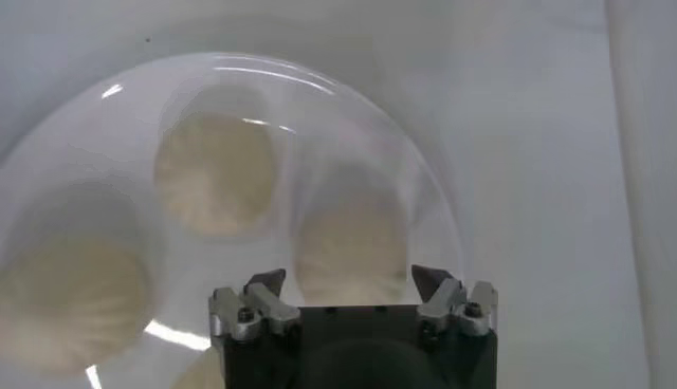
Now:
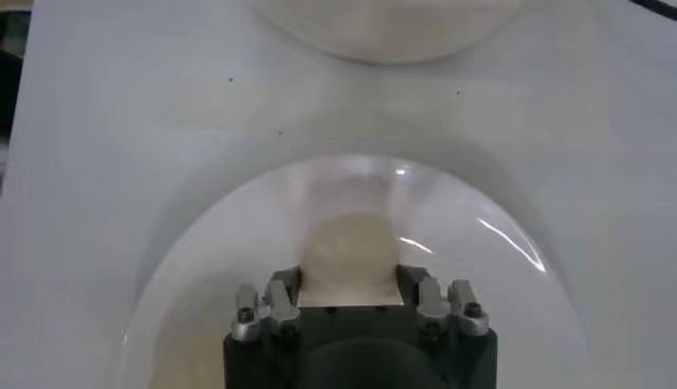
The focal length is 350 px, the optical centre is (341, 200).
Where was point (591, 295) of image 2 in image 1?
[479, 193]
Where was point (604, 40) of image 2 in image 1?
out of view
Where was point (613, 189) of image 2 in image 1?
[502, 90]
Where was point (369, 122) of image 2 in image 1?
[246, 25]
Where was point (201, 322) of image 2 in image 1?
[62, 235]
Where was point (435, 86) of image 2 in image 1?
out of view
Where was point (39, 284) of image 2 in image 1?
out of view
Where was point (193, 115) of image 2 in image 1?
[44, 19]
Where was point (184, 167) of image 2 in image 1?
[39, 77]
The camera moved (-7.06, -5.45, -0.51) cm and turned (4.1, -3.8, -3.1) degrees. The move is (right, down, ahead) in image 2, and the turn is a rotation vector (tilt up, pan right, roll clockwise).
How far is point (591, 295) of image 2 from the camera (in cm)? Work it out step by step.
In image 1: (479, 193)
Lens distortion: small
With the camera's turn undone = (479, 193) rotated by (-4.1, 3.8, 3.1) degrees = (506, 227)
Parallax in x = 506 − 591 = -85 px
Pixels from centre = 506 − 341 = 165 px
Depth = (focal length × move right − pixels from centre × move ahead) / parallax = (350 × (-7.06) − 165 × (-0.51)) / (-85) = (-2471 − (-84.15)) / (-85) = -2386.85 / (-85) = 28.1 cm
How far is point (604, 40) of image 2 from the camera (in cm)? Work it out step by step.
In image 1: out of view, so can't triangulate
Depth ≈ 31.3 cm
